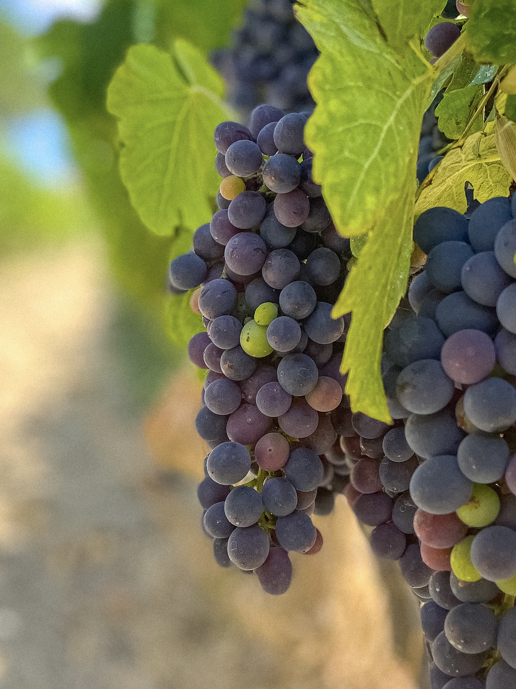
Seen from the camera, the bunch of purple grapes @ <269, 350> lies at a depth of twenty-five centimetres.
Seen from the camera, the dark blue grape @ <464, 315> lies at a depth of twenty-two centimetres.
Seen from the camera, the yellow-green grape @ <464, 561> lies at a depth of twenty-two centimetres.
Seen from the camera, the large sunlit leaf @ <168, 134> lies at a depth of thirty-five centimetres.
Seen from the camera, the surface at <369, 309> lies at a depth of twenty-one centimetres.
